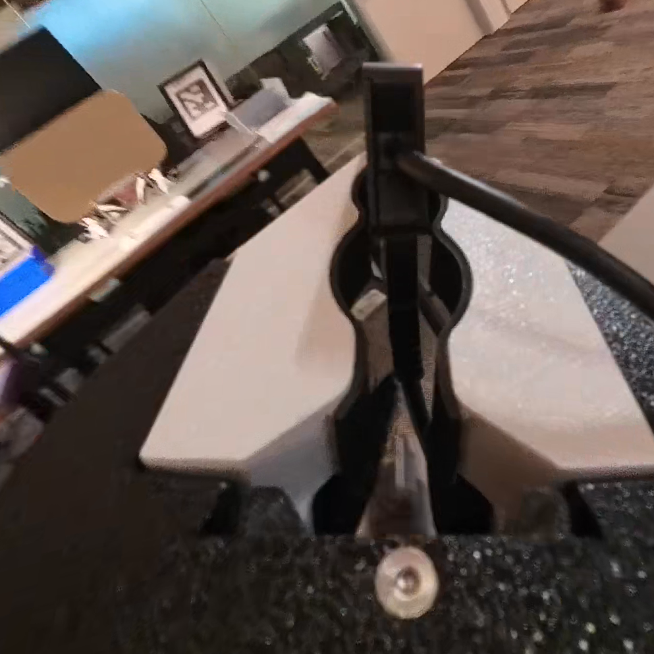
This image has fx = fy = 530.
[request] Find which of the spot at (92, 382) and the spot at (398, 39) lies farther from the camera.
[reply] spot at (398, 39)
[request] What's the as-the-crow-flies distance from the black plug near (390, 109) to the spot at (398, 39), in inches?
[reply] 170.9
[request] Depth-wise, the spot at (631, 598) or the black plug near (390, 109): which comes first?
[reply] spot at (631, 598)
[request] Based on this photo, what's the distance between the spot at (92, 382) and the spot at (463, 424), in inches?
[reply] 2.0
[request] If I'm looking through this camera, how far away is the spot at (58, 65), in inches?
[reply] 48.2
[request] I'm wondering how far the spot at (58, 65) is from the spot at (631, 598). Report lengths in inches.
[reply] 58.3
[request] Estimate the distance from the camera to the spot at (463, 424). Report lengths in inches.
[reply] 2.9
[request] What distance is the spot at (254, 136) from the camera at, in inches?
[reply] 69.3
